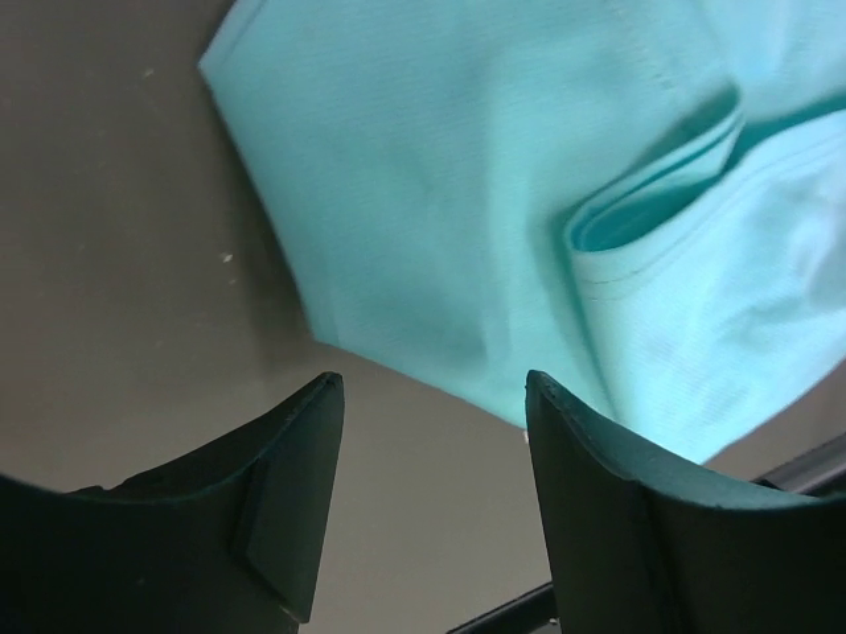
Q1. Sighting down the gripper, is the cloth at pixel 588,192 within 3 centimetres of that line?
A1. No.

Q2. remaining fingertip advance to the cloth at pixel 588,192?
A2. Approximately 4.0 centimetres.

